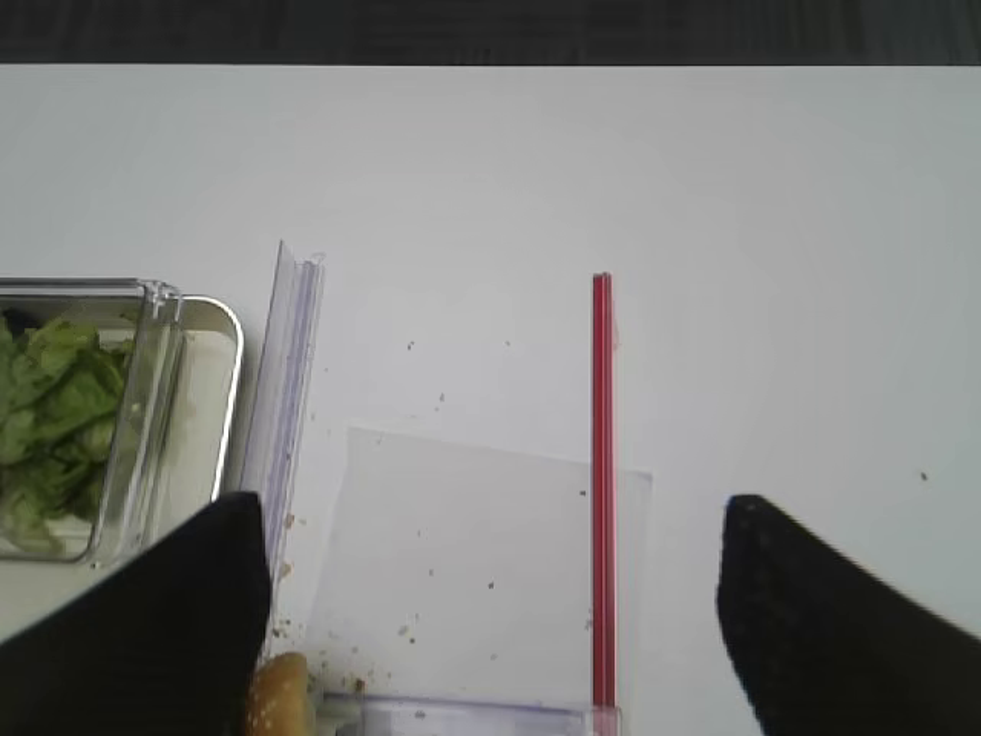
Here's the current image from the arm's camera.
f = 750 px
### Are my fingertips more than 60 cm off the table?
No.

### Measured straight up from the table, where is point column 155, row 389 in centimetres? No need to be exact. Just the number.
2

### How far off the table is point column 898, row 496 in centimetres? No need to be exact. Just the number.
0

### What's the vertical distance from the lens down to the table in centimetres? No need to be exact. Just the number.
37

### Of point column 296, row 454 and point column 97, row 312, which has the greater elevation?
point column 97, row 312

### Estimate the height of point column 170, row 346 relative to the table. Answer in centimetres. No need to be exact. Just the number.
2

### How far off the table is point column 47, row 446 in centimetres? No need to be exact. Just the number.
3

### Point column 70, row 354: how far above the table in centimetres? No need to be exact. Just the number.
4

